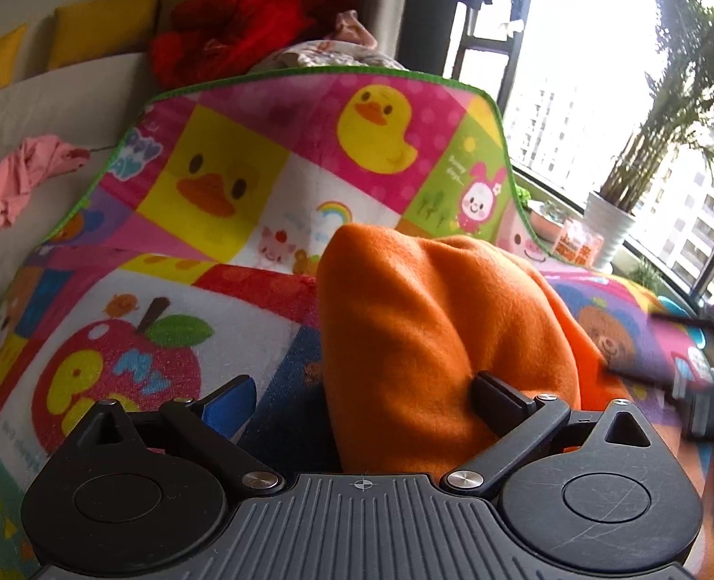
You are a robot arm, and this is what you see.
In three-dimensional space, how far apart are the potted plant @ (612, 220) and the orange fleece garment @ (421, 341), in inches? Reply in plain English. Answer: Taking depth into account, the potted plant @ (612, 220) and the orange fleece garment @ (421, 341) are 69.0 inches apart.
is the camera less than 30 inches away from the potted plant @ (612, 220)
(yes/no) Answer: no
At what distance from the camera does pixel (538, 21) appear, in inches? Reply in plain English. Answer: The estimated depth of pixel (538, 21) from the camera is 69.6 inches.
What's the z-distance of the orange fleece garment @ (421, 341) from the camera, in inches? Reply in plain English. Answer: The distance between the camera and the orange fleece garment @ (421, 341) comes out to 5.1 inches.
How far are the cartoon play mat @ (231, 187) and pixel (485, 49) from each other, in inches? Reply in plain English. Answer: distance from the cartoon play mat @ (231, 187) to pixel (485, 49) is roughly 116.3 inches
Estimate depth: the cartoon play mat @ (231, 187). (in inches) Reply in plain English. Answer: The cartoon play mat @ (231, 187) lies at roughly 18.5 inches from the camera.
